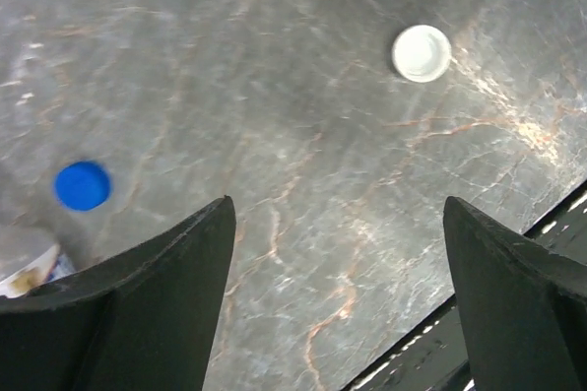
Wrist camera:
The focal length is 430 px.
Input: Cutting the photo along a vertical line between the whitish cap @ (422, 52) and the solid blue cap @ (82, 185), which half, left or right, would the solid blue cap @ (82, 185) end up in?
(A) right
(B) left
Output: B
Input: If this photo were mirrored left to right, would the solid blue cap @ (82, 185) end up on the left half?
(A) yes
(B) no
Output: B
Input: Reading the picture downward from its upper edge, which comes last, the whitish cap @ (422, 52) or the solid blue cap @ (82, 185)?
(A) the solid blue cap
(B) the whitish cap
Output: A
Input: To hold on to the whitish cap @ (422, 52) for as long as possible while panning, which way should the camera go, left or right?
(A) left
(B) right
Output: B
